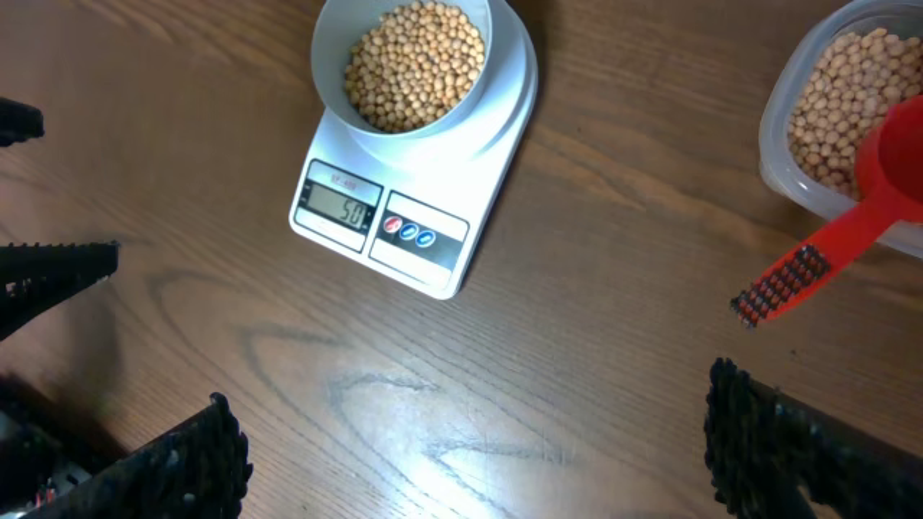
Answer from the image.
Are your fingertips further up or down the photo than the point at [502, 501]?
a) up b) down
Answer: a
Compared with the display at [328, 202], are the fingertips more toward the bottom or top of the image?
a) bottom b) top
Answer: a
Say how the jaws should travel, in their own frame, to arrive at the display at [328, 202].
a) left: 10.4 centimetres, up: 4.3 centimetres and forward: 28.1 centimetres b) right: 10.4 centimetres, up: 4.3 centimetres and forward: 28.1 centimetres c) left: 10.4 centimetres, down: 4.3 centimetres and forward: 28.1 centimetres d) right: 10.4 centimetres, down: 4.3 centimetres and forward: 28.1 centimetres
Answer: c
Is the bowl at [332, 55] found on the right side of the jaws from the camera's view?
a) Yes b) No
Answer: b
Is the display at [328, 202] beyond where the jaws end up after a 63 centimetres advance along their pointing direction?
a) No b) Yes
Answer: a
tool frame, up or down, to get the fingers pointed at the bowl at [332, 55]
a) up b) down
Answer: a
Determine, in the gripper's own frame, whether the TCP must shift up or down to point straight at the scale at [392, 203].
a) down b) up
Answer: a
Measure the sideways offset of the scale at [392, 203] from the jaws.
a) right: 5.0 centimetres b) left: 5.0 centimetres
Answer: b
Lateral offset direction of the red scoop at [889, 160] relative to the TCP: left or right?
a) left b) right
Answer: b
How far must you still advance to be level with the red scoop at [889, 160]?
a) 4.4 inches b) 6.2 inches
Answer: b
